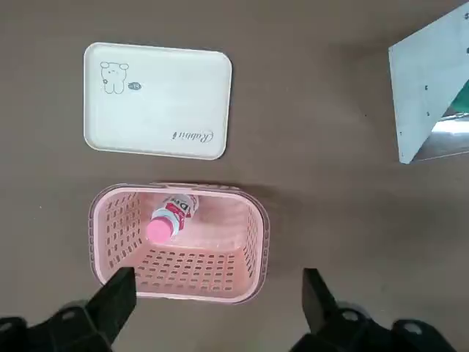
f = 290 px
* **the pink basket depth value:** 62 cm
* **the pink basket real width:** 20 cm
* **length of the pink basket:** 30 cm
